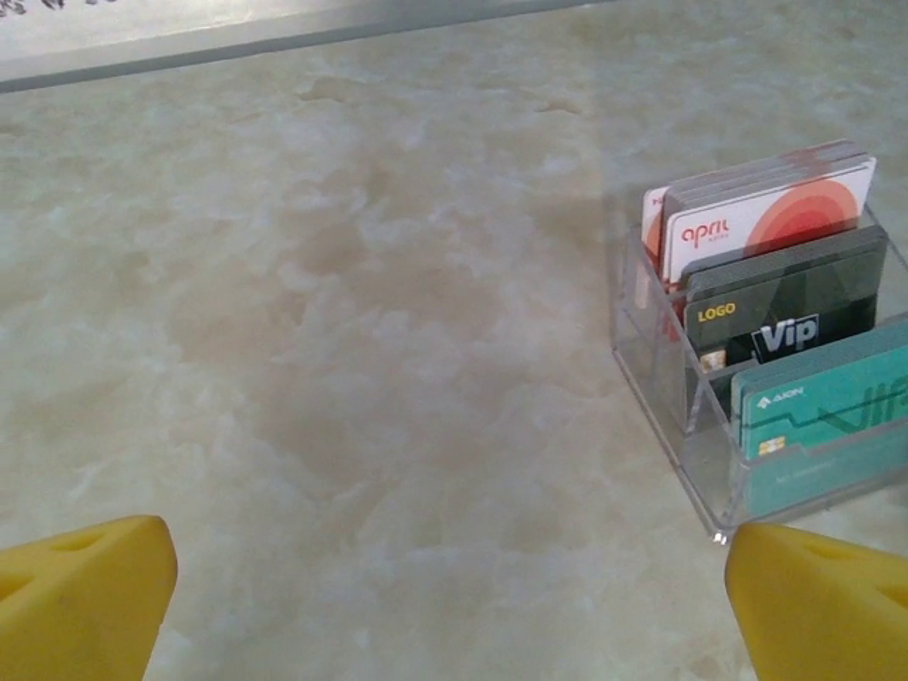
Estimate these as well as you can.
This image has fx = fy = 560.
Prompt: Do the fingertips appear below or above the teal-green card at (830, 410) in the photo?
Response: Below

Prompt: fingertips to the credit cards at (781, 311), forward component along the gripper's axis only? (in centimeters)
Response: Around 12.8 centimeters

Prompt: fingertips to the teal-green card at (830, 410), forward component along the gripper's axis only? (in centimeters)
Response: Around 10.7 centimeters

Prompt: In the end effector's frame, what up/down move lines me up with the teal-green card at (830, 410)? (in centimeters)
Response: Down: 4.1 centimeters

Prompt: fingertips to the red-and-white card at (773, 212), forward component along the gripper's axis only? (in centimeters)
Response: Around 14.5 centimeters

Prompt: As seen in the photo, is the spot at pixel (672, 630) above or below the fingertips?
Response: Below

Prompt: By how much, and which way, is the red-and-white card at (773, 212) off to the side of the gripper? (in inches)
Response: Right: 4.9 inches

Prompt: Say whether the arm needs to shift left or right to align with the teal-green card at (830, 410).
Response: Right

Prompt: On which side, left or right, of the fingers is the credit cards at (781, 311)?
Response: Right

